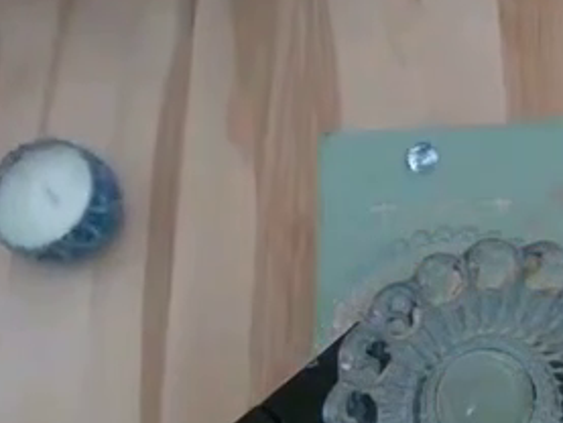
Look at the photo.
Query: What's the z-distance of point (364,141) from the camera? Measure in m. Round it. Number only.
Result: 0.19
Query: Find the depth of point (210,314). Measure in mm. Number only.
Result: 350
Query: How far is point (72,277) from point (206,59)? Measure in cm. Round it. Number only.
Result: 14
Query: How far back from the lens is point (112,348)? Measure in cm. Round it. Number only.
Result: 36
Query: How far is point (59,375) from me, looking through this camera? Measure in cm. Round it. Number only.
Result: 36
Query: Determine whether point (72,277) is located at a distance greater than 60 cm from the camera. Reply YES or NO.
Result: NO
